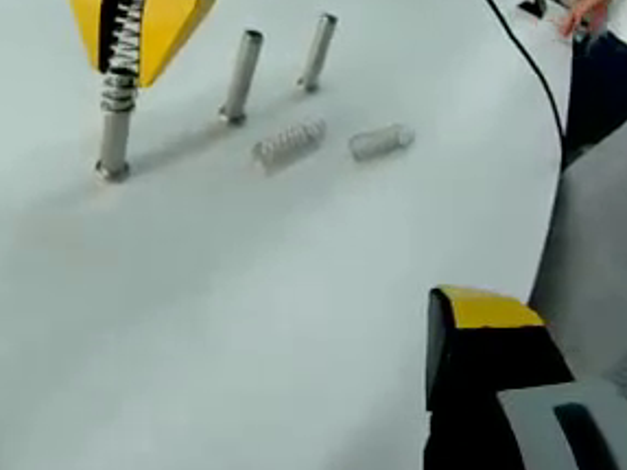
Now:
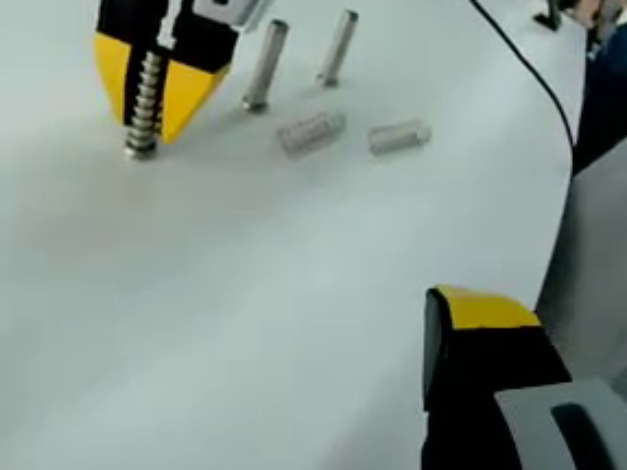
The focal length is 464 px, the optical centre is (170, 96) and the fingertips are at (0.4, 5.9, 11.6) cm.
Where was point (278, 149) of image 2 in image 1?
[259, 162]
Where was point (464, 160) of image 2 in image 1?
[449, 161]
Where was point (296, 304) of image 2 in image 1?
[279, 319]
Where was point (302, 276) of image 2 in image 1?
[284, 291]
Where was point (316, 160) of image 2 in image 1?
[299, 170]
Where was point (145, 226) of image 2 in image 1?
[128, 245]
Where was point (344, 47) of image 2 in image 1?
[323, 51]
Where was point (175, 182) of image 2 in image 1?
[161, 198]
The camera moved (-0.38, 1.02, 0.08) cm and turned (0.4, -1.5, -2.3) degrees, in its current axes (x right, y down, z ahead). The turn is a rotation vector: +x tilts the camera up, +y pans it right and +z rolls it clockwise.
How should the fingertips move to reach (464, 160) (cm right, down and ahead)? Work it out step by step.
Same point in image 1: (449, 161)
Lens distortion: large, but it mostly cancels out here
Without the rotation = (449, 161) rotated by (-0.4, 1.5, 2.3) degrees = (463, 177)
Disparity in y = 177 − 160 = 17 px
Pixels from centre = 177 − 96 = 81 px
Depth = (focal length × move down − pixels from centre × move ahead) ÷ disparity = (464 × 1.02 − 81 × 0.08) ÷ 17 = (473.28 − 6.48) ÷ 17 = 466.8 ÷ 17 = 27.5 cm
Right of the camera ≈ 20.5 cm
Down from the camera ≈ 4.5 cm
Offset = (right, down, depth) − fingertips = (20.5, 4.5, 27.5) − (0.4, 5.9, 11.6) = (20.1, -1.4, 15.9) cm
Is that point where the fingertips would close? no
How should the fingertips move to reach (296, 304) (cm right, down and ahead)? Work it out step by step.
Same point in image 1: (279, 319)
Lens distortion: too large to triangulate
Depth ≈ 17.1 cm
Right of the camera ≈ 5.1 cm
Down from the camera ≈ 8.5 cm
Offset = (right, down, depth) − fingertips = (5.1, 8.5, 17.1) − (0.4, 5.9, 11.6) = (4.7, 2.6, 5.5) cm
Is that point where the fingertips would close? no
